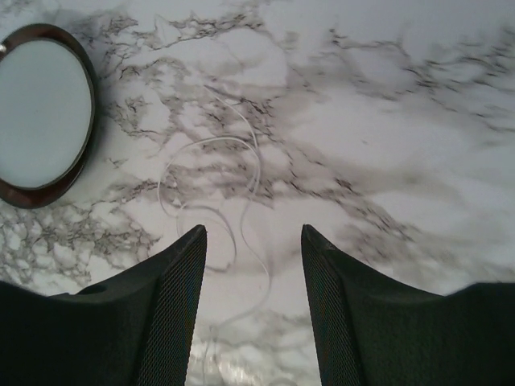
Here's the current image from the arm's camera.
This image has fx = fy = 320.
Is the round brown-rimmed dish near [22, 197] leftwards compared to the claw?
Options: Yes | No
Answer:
Yes
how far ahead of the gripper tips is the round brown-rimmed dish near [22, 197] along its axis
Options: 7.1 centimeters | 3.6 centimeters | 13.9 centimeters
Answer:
13.9 centimeters
